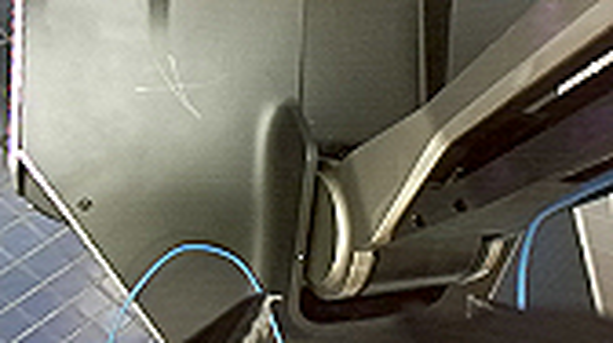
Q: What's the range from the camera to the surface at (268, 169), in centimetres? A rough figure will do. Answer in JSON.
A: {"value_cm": 31}
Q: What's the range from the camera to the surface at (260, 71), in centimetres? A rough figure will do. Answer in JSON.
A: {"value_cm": 31}
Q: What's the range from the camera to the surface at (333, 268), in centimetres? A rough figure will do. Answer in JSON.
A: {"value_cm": 27}
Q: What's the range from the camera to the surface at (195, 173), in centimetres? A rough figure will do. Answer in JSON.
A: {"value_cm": 29}
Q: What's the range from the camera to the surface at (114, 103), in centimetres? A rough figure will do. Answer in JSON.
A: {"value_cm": 26}
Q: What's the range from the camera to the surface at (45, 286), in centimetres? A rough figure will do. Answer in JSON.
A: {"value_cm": 50}
